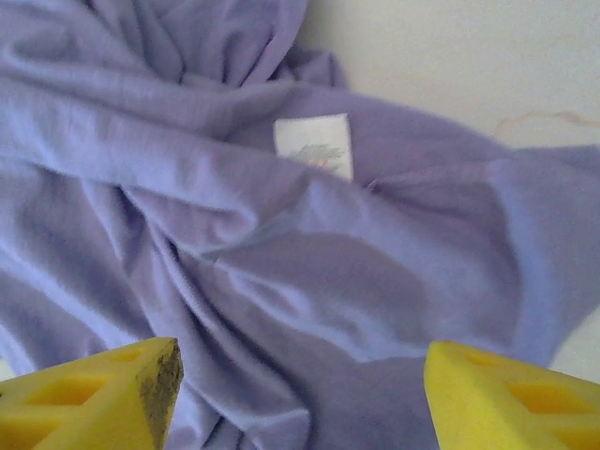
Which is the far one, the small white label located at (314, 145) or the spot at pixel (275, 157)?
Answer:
It would be the small white label located at (314, 145).
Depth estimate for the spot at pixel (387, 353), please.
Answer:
Approximately 14.4 cm.
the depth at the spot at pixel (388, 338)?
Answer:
That's 14.2 cm.
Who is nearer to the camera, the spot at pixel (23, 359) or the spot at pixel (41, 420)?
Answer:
The spot at pixel (41, 420) is closer to the camera.
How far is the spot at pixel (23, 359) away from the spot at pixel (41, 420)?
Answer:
About 15.2 cm, straight-line.
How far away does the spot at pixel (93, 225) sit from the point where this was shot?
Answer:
That's 14.5 cm.
